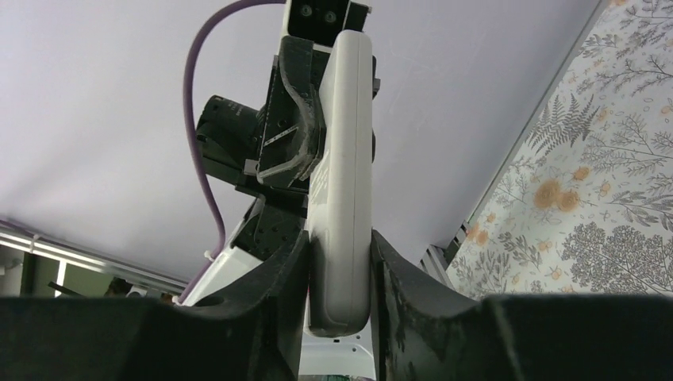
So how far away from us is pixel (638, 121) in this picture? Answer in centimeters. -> 39.2 centimeters.
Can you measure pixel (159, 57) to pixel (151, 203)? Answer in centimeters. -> 29.4 centimeters.
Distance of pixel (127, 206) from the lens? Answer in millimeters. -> 716 millimeters.
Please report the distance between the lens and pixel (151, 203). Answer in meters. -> 0.714 meters.
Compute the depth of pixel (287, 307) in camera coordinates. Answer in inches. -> 3.2 inches.
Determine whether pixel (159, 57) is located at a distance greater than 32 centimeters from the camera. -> Yes.
